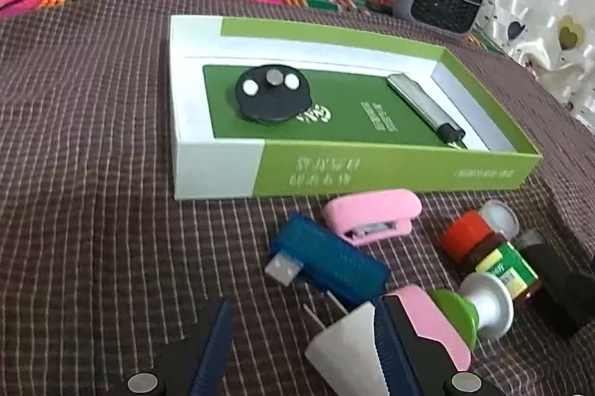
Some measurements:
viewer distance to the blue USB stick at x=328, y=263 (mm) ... 168
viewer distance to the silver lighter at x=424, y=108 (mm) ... 287
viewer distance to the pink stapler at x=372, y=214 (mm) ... 186
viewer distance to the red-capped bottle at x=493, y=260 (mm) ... 178
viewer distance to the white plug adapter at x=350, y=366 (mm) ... 135
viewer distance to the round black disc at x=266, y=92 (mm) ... 232
